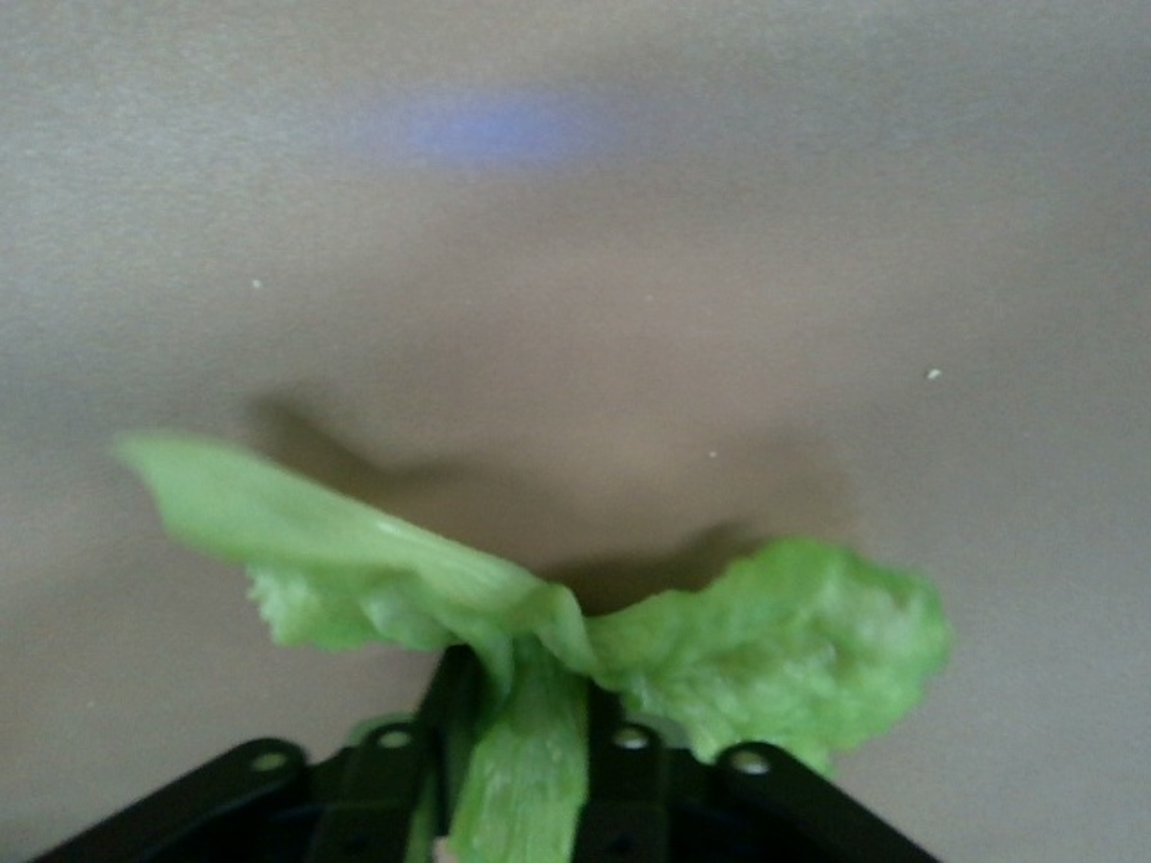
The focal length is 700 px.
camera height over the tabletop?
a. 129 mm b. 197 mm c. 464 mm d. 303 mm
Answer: a. 129 mm
